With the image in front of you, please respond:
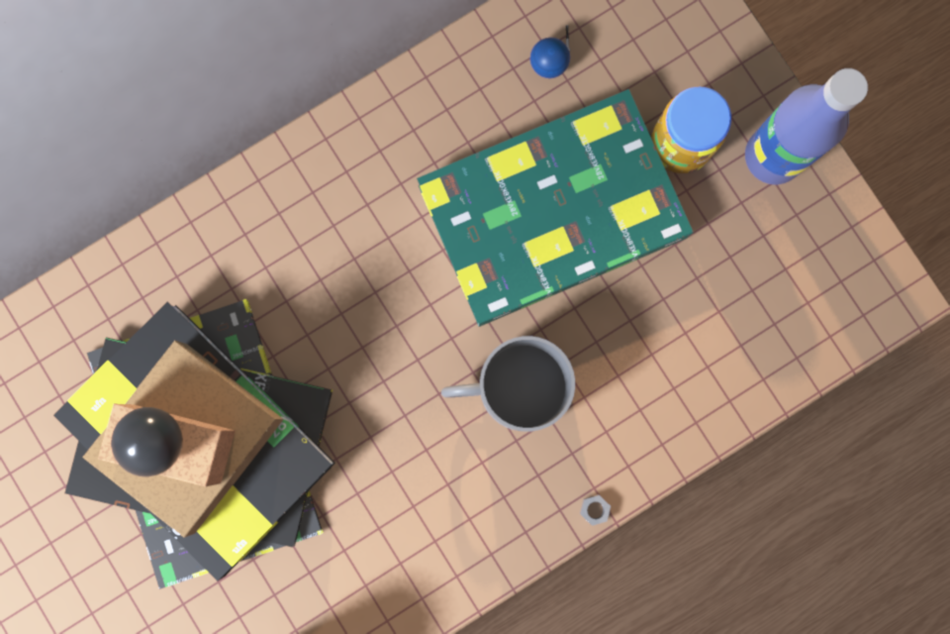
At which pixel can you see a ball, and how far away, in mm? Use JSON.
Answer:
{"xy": [549, 57], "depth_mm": 1127}

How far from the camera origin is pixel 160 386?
1039 millimetres

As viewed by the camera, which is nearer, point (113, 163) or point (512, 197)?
point (512, 197)

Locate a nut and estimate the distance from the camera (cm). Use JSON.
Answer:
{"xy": [605, 510], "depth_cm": 111.0}

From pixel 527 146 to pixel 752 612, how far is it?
1.020 m

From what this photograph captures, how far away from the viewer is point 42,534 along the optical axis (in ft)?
3.683

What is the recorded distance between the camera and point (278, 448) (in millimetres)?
1075

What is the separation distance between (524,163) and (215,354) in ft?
1.132

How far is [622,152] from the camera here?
3.677ft

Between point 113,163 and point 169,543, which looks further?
point 113,163

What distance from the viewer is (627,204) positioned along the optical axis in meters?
1.116

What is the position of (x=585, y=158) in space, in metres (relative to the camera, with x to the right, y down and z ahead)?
(0.106, -0.153, 1.120)

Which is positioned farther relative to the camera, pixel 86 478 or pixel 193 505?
pixel 86 478

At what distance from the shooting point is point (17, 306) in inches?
45.04

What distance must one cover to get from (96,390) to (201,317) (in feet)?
0.396

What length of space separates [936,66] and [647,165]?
1.023 m

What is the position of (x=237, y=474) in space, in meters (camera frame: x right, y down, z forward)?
(-0.215, 0.142, 1.054)

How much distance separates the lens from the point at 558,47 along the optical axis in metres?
1.129

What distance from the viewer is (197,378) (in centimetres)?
104.0
